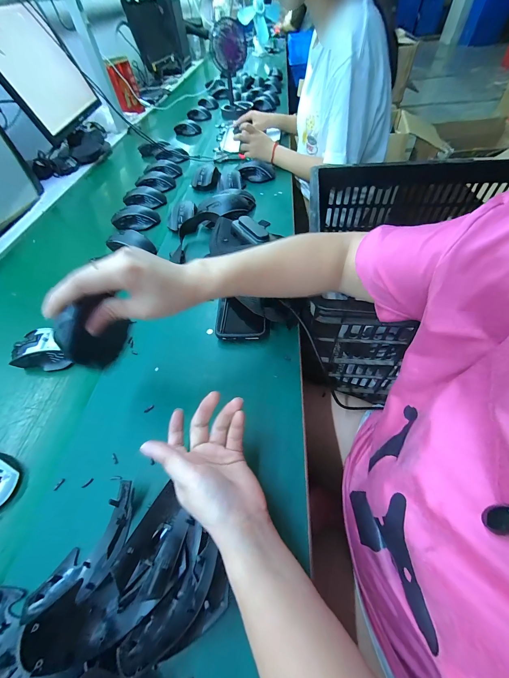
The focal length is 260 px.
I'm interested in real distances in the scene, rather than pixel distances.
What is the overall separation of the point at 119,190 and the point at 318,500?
4.708 ft

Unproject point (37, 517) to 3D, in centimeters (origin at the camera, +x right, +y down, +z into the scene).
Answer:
(-24.0, 19.8, 28.3)

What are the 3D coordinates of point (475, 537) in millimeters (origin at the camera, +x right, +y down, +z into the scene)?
(143, 129, 166)

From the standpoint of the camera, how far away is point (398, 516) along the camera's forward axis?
226 millimetres

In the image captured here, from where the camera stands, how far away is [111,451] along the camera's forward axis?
32.1 centimetres

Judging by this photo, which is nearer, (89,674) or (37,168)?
(89,674)

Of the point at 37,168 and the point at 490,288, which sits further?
the point at 37,168

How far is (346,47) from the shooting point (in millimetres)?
536

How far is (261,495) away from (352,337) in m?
0.281

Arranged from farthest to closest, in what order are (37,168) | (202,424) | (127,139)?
(127,139)
(37,168)
(202,424)

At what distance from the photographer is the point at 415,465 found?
227 millimetres

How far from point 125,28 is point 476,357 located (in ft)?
7.542

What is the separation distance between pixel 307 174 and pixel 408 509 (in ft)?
2.724

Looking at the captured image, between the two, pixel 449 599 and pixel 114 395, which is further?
pixel 114 395

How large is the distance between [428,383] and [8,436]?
1.748ft

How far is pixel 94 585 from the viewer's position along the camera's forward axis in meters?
0.233

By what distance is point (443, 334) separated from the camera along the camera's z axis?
8.84 inches

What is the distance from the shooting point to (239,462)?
26.4 centimetres

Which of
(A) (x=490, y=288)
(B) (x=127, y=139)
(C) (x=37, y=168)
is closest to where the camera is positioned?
(A) (x=490, y=288)

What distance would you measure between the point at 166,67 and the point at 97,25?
418 mm

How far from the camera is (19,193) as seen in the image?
77.4 centimetres

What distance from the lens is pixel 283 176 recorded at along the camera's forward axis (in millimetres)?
734

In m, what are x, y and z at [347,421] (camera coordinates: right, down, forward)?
(0.171, 0.152, 0.470)
